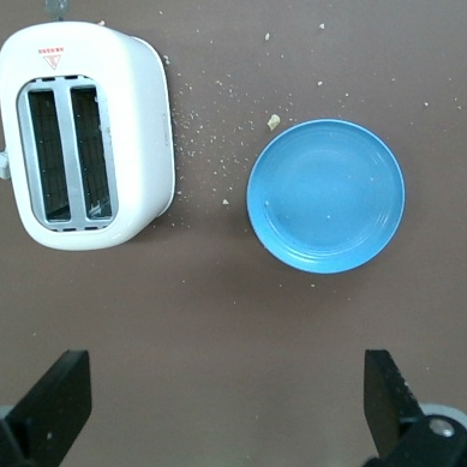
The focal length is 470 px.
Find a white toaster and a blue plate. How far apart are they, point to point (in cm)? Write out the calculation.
White toaster: at (88, 157), depth ≈ 46.0 cm
Blue plate: at (324, 191), depth ≈ 60.3 cm
Offset across the image ≈ 25.7 cm
Depth offset = 60.3 - 46.0 = 14.3 cm
Distance = sqrt(offset across the image^2 + depth offset^2) = sqrt(25.7^2 + 14.3^2) = 29.4 cm
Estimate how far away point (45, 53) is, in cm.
42.7
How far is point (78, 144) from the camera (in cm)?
44.8
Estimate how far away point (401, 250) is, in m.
0.62
